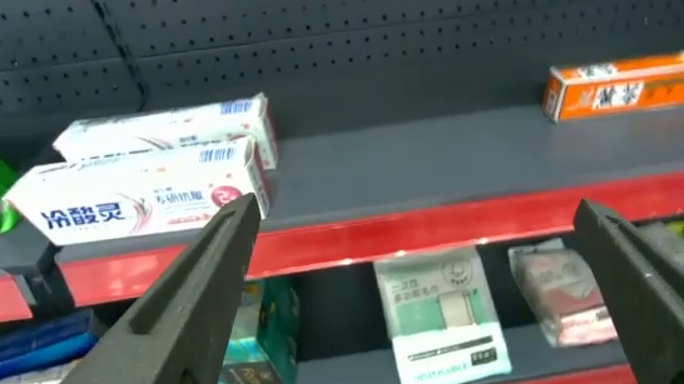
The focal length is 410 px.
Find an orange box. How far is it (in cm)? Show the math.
Pixel: (683, 78)
Edge pixels: (640, 58), (646, 109)
Span in the image = √((646 − 640)² + (109 − 58)²) = 51 px
Physical span ≈ 5.2 cm
Distance from the camera = focal length × physical span ÷ span in the image = 410 × 5.2 ÷ 51 = 41.8 cm
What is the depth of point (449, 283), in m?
0.664
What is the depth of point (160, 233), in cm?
35.7
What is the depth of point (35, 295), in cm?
36.7
